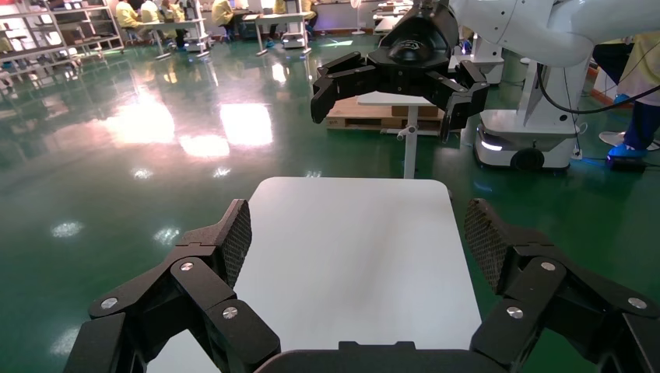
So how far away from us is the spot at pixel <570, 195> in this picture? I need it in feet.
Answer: Roughly 6.0 feet from the viewpoint.
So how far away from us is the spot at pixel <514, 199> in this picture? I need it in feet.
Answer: Roughly 5.9 feet from the viewpoint.
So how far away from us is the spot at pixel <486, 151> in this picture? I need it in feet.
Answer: Roughly 6.6 feet from the viewpoint.
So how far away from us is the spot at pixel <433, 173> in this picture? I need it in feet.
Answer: Roughly 6.8 feet from the viewpoint.
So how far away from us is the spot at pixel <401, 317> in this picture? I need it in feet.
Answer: Roughly 2.1 feet from the viewpoint.
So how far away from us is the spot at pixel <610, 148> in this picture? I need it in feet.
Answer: Roughly 7.5 feet from the viewpoint.
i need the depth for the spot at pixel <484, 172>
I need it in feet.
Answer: Looks like 6.7 feet.
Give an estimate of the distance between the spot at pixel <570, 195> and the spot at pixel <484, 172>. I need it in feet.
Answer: About 1.5 feet apart.
